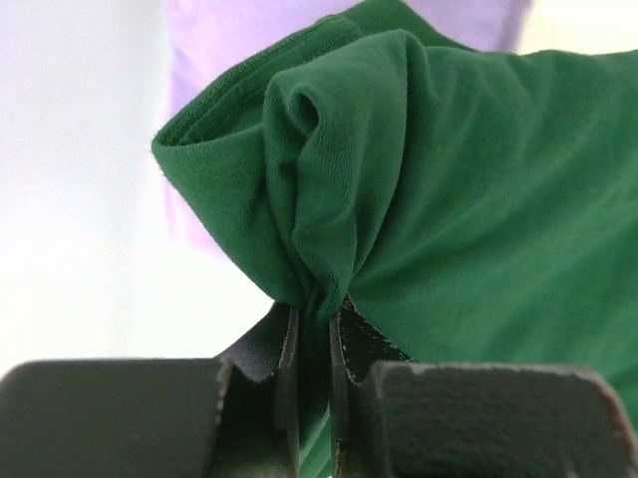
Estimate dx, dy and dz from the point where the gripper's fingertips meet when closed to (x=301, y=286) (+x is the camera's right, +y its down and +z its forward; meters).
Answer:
(-0.004, -0.005, -0.037)

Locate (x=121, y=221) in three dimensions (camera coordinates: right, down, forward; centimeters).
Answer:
(-20.4, -2.4, 39.5)

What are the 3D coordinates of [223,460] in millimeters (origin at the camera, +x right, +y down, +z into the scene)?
(-9, 20, 36)

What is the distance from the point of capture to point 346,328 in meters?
0.096

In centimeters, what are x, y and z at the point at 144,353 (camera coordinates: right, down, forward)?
(-18.9, 11.5, 41.3)

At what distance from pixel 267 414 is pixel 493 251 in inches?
5.31

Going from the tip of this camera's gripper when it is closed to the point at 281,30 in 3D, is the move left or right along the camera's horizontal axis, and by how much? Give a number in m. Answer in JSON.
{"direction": "left", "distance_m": 0.026}

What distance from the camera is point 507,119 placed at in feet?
0.473

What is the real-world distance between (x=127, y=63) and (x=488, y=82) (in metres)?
0.351

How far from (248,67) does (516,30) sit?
17.4 cm

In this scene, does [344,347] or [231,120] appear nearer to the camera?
[344,347]

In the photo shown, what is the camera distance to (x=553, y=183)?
16.0 centimetres

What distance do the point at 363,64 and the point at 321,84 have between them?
20 millimetres

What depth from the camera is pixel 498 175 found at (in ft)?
0.484

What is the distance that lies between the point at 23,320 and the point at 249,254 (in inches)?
13.10

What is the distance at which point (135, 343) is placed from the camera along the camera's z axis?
0.424 m

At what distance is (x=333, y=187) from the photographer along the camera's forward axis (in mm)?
103

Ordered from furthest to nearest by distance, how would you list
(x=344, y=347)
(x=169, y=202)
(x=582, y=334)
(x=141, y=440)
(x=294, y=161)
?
(x=169, y=202), (x=582, y=334), (x=294, y=161), (x=344, y=347), (x=141, y=440)

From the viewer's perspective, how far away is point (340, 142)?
0.100 meters

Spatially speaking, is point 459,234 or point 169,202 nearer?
point 459,234

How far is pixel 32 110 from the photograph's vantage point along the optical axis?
307 mm

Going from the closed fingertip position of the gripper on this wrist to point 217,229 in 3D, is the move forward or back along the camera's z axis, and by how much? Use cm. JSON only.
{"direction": "back", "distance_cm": 4.4}

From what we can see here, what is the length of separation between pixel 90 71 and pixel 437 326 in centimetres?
35.9

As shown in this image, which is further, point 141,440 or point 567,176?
point 567,176

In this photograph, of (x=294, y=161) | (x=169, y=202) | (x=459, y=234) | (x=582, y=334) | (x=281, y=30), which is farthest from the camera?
(x=169, y=202)

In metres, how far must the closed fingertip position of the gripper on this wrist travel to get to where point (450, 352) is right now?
0.066

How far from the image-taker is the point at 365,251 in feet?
0.396
